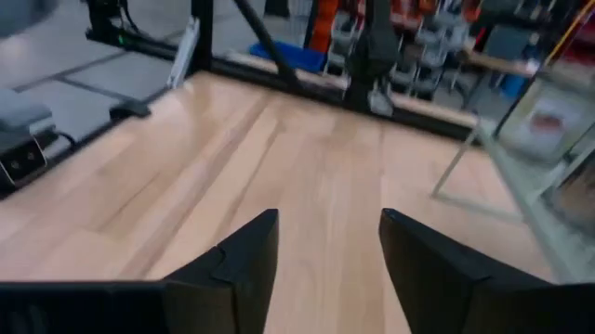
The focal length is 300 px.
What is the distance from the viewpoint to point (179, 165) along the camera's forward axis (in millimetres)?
416

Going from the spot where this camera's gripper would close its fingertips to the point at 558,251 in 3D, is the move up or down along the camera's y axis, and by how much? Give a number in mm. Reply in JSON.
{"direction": "down", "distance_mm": 42}

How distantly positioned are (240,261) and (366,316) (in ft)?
0.895

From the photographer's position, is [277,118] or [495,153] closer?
[495,153]

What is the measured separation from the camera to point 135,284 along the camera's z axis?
0.034m

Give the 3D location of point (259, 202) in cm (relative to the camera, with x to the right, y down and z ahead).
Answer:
(-5.1, 4.5, 39.1)

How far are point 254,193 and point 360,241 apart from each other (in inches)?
5.94

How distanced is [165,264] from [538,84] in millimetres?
420

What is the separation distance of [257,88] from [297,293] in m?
0.490

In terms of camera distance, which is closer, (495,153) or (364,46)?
(495,153)

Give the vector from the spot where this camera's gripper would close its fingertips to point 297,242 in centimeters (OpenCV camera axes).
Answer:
(-1.2, 6.8, 24.1)

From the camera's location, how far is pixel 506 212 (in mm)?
473

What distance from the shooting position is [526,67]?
5.930 feet

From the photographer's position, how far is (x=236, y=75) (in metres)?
0.681

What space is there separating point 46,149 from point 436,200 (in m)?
0.546

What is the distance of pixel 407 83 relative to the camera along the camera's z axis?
212.1 cm

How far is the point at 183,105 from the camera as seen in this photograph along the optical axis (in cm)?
54.9

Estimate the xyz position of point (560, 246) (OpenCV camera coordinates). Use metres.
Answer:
(0.195, 0.058, 0.220)

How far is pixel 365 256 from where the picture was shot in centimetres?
35.4

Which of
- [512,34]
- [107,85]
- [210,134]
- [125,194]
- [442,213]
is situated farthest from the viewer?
[512,34]

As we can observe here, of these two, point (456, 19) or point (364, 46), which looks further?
point (456, 19)

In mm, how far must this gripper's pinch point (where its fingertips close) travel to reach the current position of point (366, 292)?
242

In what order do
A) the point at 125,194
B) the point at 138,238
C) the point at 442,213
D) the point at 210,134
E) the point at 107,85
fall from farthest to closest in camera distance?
the point at 107,85, the point at 210,134, the point at 442,213, the point at 125,194, the point at 138,238

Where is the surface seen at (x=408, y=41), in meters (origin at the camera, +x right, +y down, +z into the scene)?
(0.729, -0.851, 1.978)

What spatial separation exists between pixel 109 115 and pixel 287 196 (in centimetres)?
32.4

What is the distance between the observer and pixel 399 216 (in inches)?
3.77

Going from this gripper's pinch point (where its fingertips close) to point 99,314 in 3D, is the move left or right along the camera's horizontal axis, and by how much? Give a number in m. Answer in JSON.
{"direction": "left", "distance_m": 0.034}
